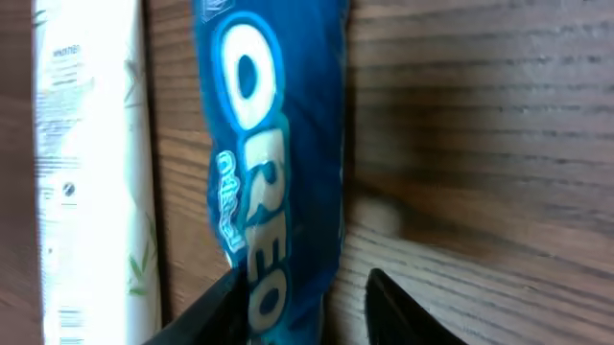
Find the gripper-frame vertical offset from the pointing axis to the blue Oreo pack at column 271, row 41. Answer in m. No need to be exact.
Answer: 0.07 up
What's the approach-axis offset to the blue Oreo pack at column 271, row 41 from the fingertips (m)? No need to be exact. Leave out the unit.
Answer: 0.02
